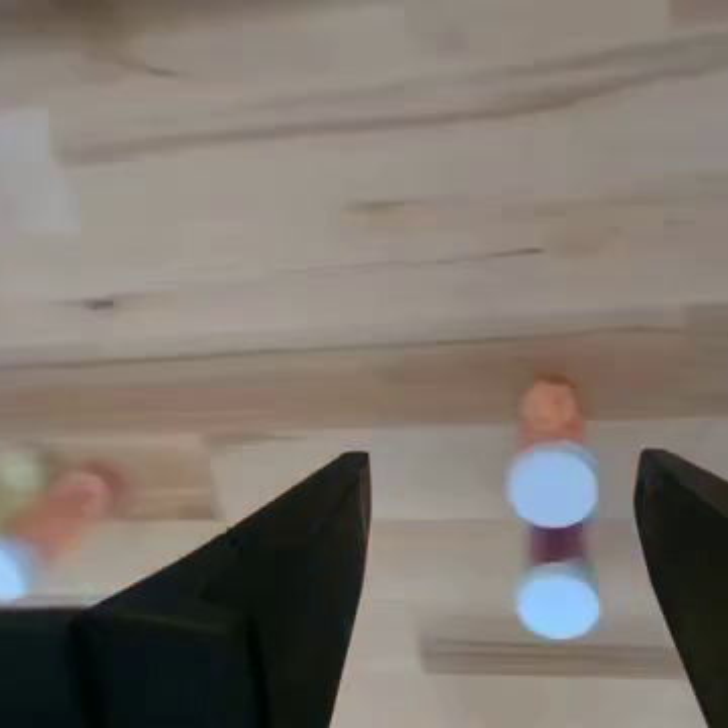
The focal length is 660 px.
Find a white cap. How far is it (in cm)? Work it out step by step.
Location: (551, 478)
Edges: (508, 489), (595, 481)
Apparent span = sqrt((595 - 508)**2 + (489 - 481)**2) = 87 px
Physical span ~ 2.6 cm
Depth = focal length * physical span / apparent span = 660 * 2.6 / 87 = 19.7 cm
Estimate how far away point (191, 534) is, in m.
0.292
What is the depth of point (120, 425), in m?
0.274
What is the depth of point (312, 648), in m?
0.075
